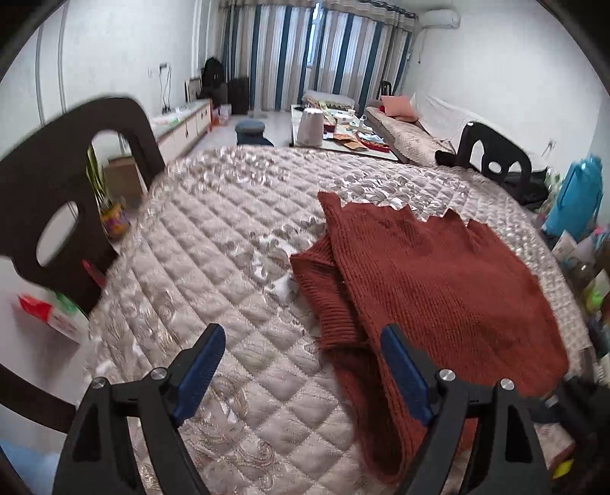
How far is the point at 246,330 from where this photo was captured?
0.180 meters

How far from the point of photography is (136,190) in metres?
1.179

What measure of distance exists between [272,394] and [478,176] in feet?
2.361

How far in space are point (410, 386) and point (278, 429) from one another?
0.107 m

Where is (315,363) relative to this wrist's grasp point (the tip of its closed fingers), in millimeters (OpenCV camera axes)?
(12, 44, 38)

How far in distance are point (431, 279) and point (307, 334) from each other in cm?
13.1

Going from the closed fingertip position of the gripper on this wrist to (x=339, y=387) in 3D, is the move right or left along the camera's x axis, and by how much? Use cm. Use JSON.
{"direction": "right", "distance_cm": 2.9}

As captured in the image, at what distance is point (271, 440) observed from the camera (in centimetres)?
12.6

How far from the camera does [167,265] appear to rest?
211mm

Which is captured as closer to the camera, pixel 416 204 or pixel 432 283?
pixel 432 283

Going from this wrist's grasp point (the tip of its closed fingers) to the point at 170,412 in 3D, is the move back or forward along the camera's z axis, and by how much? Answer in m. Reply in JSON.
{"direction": "back", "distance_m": 0.077}

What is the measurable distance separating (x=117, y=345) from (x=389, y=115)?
3251mm

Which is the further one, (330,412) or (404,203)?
(404,203)

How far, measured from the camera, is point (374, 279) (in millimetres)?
194

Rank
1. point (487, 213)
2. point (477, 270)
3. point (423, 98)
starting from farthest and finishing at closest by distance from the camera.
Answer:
point (423, 98), point (487, 213), point (477, 270)

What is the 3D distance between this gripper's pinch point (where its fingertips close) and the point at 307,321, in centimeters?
6.4

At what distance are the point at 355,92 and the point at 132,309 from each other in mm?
4211

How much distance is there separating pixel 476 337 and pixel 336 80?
161.47 inches

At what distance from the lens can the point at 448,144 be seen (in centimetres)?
191.7

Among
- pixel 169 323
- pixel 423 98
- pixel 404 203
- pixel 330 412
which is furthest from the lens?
pixel 423 98

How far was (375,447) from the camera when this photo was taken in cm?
11.8

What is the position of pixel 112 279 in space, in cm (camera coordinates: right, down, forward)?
(-20.1, 1.9, 19.0)

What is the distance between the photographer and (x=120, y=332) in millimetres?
155

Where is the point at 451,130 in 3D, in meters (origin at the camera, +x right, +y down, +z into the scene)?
(1.672, -1.456, 1.896)

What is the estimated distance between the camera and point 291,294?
0.683ft

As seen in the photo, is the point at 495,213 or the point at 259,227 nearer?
the point at 259,227

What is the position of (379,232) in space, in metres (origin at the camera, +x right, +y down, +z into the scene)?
(0.086, -0.032, 0.246)
